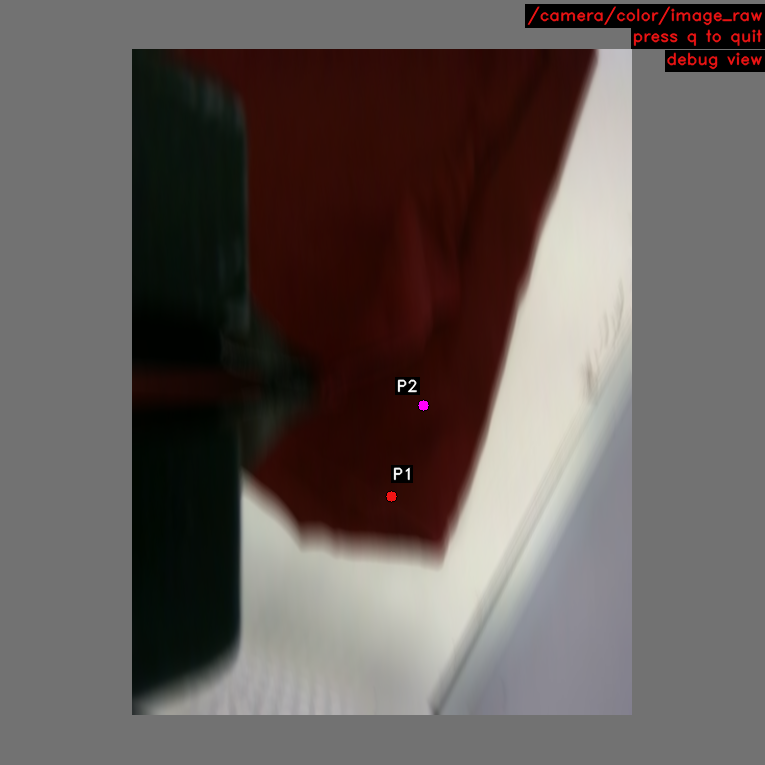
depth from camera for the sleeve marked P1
244mm
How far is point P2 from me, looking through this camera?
246mm
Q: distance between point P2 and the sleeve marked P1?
58mm
